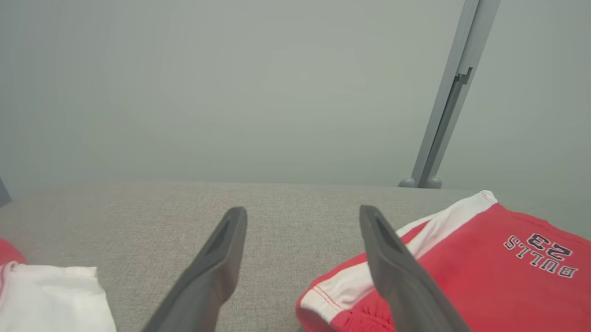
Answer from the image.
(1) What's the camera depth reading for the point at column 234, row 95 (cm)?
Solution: About 58.9cm.
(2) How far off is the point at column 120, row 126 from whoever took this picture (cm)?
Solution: About 59.9cm.
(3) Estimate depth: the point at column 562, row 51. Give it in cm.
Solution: About 58.5cm.
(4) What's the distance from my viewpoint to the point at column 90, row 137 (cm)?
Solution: About 60.5cm.
